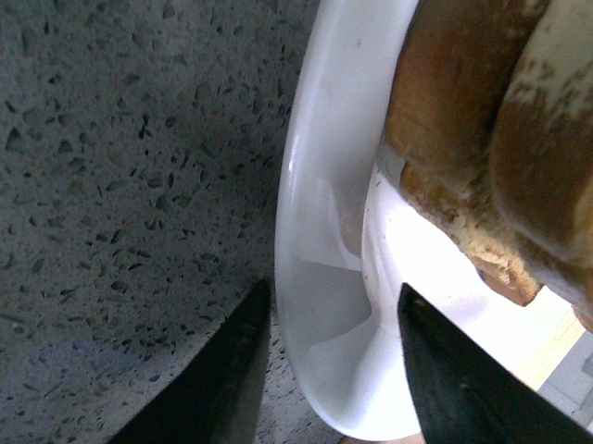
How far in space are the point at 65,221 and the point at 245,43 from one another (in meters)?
0.05

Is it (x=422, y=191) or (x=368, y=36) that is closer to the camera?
(x=368, y=36)

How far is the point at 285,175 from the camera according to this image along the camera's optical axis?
67mm

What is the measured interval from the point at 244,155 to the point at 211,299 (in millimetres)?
37

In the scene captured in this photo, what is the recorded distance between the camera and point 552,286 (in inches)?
2.59

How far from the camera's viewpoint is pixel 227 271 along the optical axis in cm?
9.3

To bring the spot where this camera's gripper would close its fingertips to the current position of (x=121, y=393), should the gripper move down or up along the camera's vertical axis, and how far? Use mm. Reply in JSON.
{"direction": "down", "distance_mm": 22}

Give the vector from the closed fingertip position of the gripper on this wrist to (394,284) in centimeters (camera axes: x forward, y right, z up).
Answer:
(2.2, 2.3, -0.1)

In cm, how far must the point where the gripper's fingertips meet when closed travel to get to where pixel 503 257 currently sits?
5.5

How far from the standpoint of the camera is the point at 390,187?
0.11 meters

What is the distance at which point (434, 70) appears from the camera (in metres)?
0.07

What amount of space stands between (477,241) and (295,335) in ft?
0.18

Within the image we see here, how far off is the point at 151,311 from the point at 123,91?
4.8cm

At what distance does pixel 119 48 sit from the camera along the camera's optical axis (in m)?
0.06

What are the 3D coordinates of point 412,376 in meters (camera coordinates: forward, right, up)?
(0.094, 0.030, -0.038)

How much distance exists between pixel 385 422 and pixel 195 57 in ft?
0.35

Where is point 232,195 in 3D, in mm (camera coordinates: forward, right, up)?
(84, -15, 7)

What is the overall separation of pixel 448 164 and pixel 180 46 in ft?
0.18

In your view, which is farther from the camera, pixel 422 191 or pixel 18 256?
pixel 422 191

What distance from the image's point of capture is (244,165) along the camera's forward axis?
0.08 m

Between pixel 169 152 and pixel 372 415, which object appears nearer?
pixel 169 152

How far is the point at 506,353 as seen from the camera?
7.10 inches

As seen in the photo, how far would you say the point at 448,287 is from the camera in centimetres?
14.9

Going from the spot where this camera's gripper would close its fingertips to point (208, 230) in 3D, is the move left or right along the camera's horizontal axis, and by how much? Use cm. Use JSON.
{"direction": "left", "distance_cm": 3.0}

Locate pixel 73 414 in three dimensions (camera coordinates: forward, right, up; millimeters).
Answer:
(84, -51, -43)
